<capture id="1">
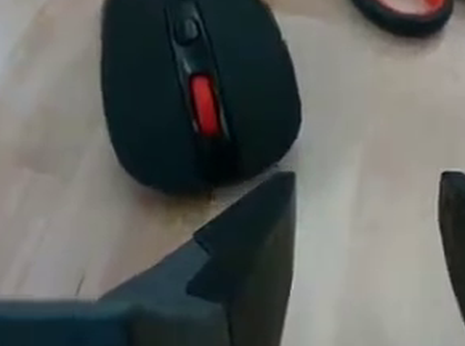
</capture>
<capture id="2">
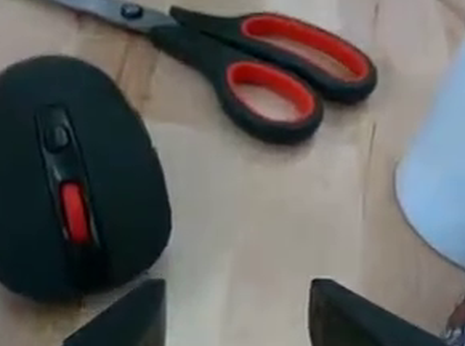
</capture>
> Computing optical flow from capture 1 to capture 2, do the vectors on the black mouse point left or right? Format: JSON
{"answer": "left"}
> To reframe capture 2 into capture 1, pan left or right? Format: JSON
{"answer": "left"}
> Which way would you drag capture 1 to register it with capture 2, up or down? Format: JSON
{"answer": "down"}
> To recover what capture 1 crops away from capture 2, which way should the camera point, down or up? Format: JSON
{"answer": "up"}
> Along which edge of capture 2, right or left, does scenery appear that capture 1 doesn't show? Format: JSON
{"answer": "right"}
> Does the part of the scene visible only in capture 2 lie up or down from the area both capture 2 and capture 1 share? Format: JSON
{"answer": "up"}
